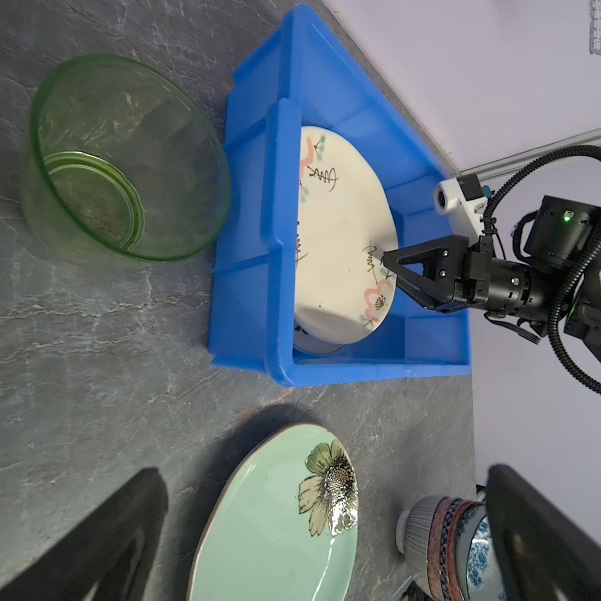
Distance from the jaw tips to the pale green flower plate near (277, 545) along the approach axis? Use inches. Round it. 4in.
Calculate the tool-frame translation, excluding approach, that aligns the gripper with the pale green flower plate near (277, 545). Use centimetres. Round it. Left 3cm and down 23cm.
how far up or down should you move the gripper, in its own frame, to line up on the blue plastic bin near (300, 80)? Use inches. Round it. Up 4in.
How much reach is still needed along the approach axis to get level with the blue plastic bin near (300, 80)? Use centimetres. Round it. 20cm.
